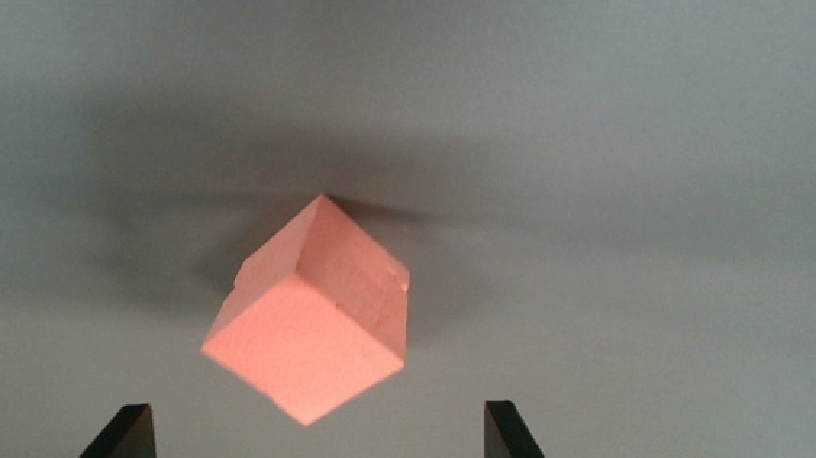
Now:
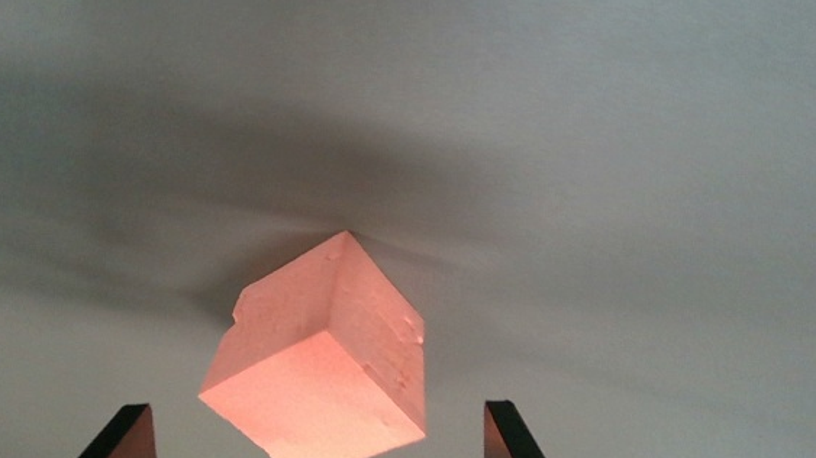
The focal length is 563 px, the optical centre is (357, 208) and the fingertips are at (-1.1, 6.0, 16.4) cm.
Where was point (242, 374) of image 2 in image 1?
[235, 324]
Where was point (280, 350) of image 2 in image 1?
[262, 297]
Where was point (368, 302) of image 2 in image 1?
[345, 253]
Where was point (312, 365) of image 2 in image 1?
[291, 308]
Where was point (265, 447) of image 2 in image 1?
[267, 390]
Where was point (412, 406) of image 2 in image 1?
[390, 339]
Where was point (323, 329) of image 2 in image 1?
[295, 274]
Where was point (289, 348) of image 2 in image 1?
[269, 294]
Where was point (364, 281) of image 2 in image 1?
[341, 236]
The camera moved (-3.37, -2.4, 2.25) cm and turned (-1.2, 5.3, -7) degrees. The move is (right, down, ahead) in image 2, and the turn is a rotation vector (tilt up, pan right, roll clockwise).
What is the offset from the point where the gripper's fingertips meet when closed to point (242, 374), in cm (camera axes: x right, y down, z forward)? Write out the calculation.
In image 1: (235, 324)
Lens distortion: small
Corrected for the turn = (235, 324) rotated by (1.2, -5.3, 7) degrees = (167, 295)
Disparity in y = 295 - 374 = -79 px
Pixels from centre = 295 - 208 = 87 px
Depth = (focal length · move down - pixels from centre · move ahead) / disparity = (563 · (-2.4) - 87 · 2.25) / (-79) = (-1351.2 - 195.75) / (-79) = -1546.95 / (-79) = 19.6 cm
Right of the camera = (x - centre x) · depth / focal length = (242 - 357) · 19.6 / 563 = -4.0 cm
Down from the camera = (y - centre y) · depth / focal length = (374 - 208) · 19.6 / 563 = 5.8 cm
Offset = (right, down, depth) - fingertips = (-4.0, 5.8, 19.6) - (-1.1, 6.0, 16.4) = (-2.9, -0.2, 3.2) cm
Is that point where the fingertips would close? no
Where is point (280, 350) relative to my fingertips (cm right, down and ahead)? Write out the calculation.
In image 1: (262, 297)
Lens distortion: small
Corrected for the turn = (262, 297) rotated by (1.2, -5.3, 7) degrees = (198, 271)
Disparity in x = 198 - 280 = -82 px
Pixels from centre = 198 - 357 = -159 px
Depth = (focal length · move right - pixels from centre · move ahead) / disparity = (563 · (-3.37) - (-159) · 2.25) / (-82) = (-1897.31 - (-357.75)) / (-82) = -1539.56 / (-82) = 18.8 cm
Right of the camera = (x - centre x) · depth / focal length = (280 - 357) · 18.8 / 563 = -2.6 cm
Down from the camera = (y - centre y) · depth / focal length = (350 - 208) · 18.8 / 563 = 4.7 cm
Offset = (right, down, depth) - fingertips = (-2.6, 4.7, 18.8) - (-1.1, 6.0, 16.4) = (-1.5, -1.3, 2.4) cm
Is that point where the fingertips would close? no
